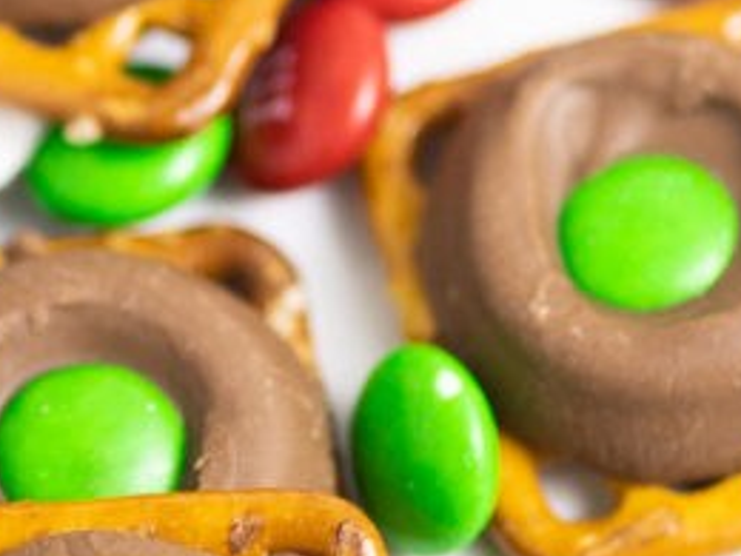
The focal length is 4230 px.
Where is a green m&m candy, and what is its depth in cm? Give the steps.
Location: (423, 451)
Edge pixels: (408, 343), (437, 551)
Span in the image = √((437 - 408)² + (551 - 343)²) = 210 px
Actual span ≈ 1.3 cm
Depth = focal length × actual span / span in the image = 4230 × 1.3 / 210 = 26.2 cm
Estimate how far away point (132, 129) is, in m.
0.27
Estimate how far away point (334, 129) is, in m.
0.28
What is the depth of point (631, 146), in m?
0.28
